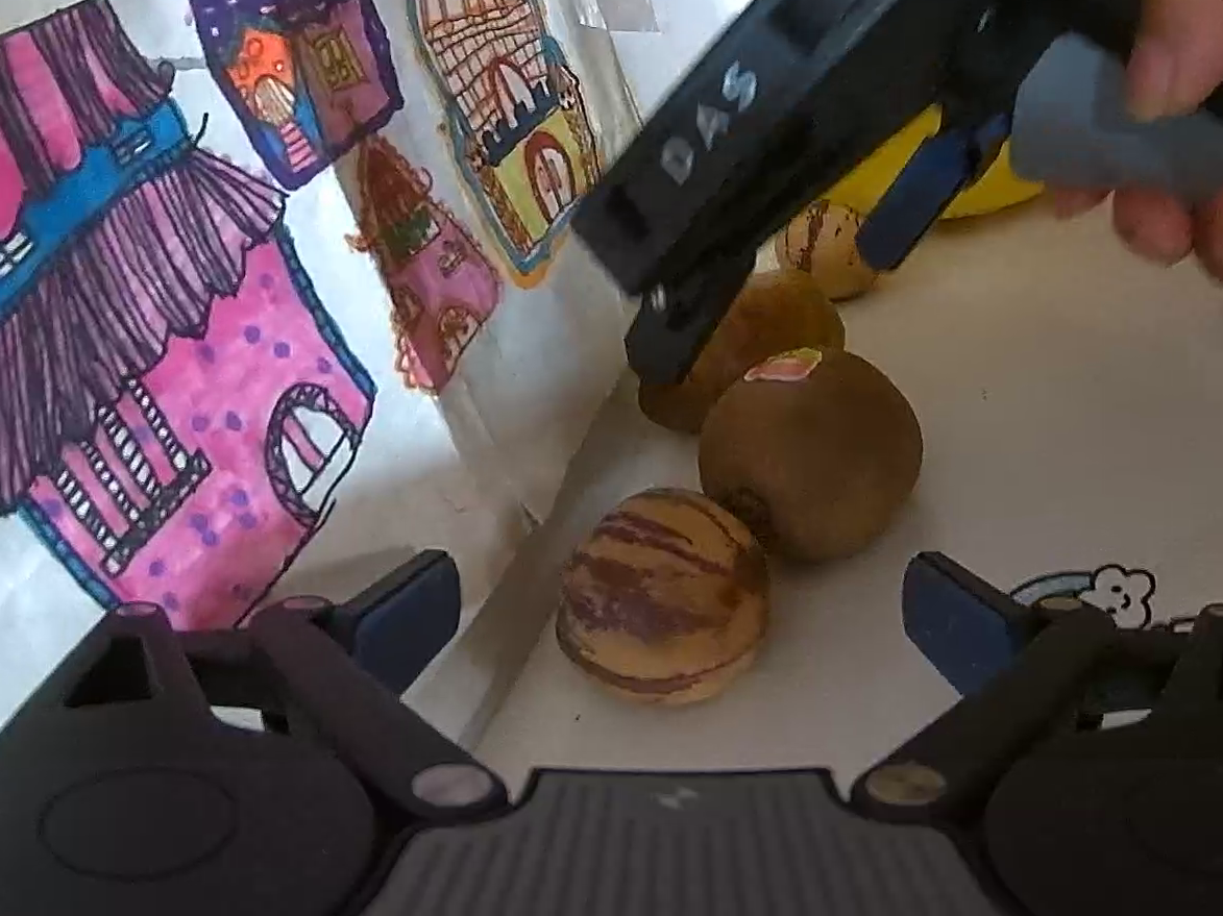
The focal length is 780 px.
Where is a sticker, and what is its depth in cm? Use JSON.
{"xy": [785, 365], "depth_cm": 20.0}
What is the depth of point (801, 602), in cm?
19.1
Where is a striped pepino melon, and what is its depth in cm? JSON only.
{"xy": [662, 597], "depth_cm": 15.5}
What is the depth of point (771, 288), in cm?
25.0
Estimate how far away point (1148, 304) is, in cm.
25.3
